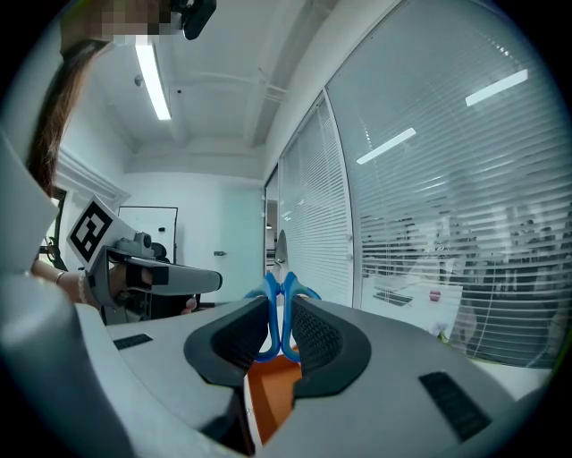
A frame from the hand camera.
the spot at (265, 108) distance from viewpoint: 1.94 m
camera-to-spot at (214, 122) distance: 2.05 m
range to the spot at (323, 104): 0.86 m
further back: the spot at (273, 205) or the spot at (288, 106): the spot at (273, 205)
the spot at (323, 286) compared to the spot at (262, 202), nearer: the spot at (323, 286)
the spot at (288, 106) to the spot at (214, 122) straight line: 1.57 m
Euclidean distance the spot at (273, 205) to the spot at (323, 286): 2.04 m
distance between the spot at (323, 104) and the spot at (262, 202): 1.92 m
